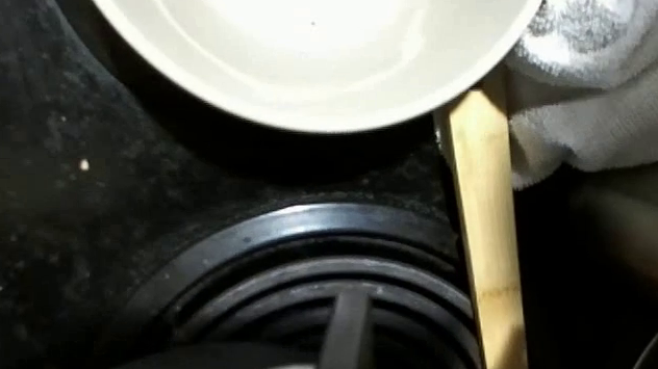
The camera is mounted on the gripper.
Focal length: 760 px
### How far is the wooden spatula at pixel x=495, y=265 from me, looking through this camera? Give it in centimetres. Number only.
33.9

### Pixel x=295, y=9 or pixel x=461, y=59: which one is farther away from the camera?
pixel x=295, y=9

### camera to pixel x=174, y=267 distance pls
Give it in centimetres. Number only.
34.4

